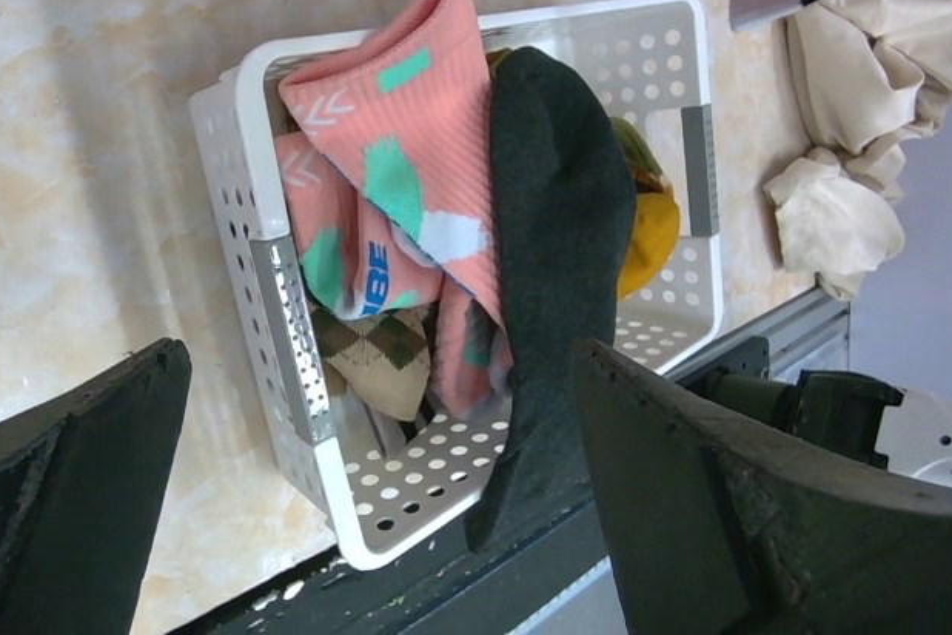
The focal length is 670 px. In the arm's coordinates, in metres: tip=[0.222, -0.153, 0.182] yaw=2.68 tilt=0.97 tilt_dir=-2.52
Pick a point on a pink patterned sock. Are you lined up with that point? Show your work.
Pink patterned sock: at (407, 142)
Where the gripper would land if lowered vertically: (151, 290)
Gap right in the picture ≈ 0.086 m
Gap up in the picture ≈ 0.064 m
Picture right, in the arm's axes = (cos(yaw), sin(yaw)) = (cos(2.68), sin(2.68)) = (-0.895, 0.445)
Picture up, in the arm's axes = (-sin(yaw), cos(yaw)) = (-0.445, -0.895)
Move = gap right × picture right + gap up × picture up = 0.086 × (-0.895, 0.445) + 0.064 × (-0.445, -0.895) = (-0.105, -0.019) m
New position = tip + move = (0.222, -0.153) + (-0.105, -0.019) = (0.117, -0.172) m
Distance to move = √((-0.105)² + (-0.019)²) = 0.107 m
Lined up (within 0.02 m)? 0.107 ≥ 0.02, so no
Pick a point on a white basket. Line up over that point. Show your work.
White basket: at (253, 127)
Where the gripper would land if lowered vertically: (151, 290)
Gap right in the picture ≈ 0.009 m
Gap up in the picture ≈ 0.061 m
Picture right, in the arm's axes = (cos(yaw), sin(yaw)) = (cos(2.68), sin(2.68)) = (-0.895, 0.445)
Picture up, in the arm's axes = (-sin(yaw), cos(yaw)) = (-0.445, -0.895)
Move = gap right × picture right + gap up × picture up = 0.009 × (-0.895, 0.445) + 0.061 × (-0.445, -0.895) = (-0.035, -0.051) m
New position = tip + move = (0.222, -0.153) + (-0.035, -0.051) = (0.187, -0.204) m
Distance to move = √((-0.035)² + (-0.051)²) = 0.062 m
Lined up to begin with (within 0.02 m)? 0.062 ≥ 0.02, so no
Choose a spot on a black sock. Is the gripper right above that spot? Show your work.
Black sock: at (553, 235)
Where the gripper would land if lowered vertically: (151, 290)
Gap right in the picture ≈ 0.150 m
Gap up in the picture ≈ 0.026 m
Picture right, in the arm's axes = (cos(yaw), sin(yaw)) = (cos(2.68), sin(2.68)) = (-0.895, 0.445)
Picture up, in the arm's axes = (-sin(yaw), cos(yaw)) = (-0.445, -0.895)
Move = gap right × picture right + gap up × picture up = 0.150 × (-0.895, 0.445) + 0.026 × (-0.445, -0.895) = (-0.146, 0.043) m
New position = tip + move = (0.222, -0.153) + (-0.146, 0.043) = (0.076, -0.110) m
Distance to move = √((-0.146)² + 0.043²) = 0.152 m
Lined up (within 0.02 m)? 0.152 ≥ 0.02, so no
